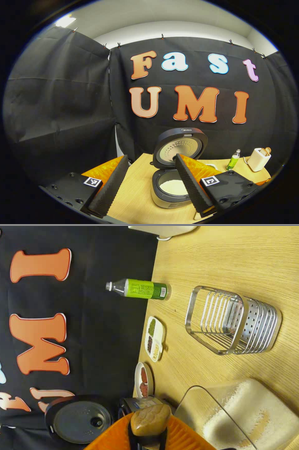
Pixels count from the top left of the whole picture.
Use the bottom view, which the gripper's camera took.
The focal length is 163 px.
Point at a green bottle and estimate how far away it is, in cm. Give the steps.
Location: (139, 289)
Endpoints: (105, 285), (167, 292)
Span in pixels = sqrt((167 - 105)^2 + (292 - 285)^2) = 62 px
Physical span ≈ 18.7 cm
Depth = focal length * physical span / span in pixels = 163 * 18.7 / 62 = 49.2 cm
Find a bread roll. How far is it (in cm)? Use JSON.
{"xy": [149, 419], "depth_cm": 10.6}
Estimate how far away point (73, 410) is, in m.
0.398
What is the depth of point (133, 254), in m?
0.624
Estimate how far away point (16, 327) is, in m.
0.583
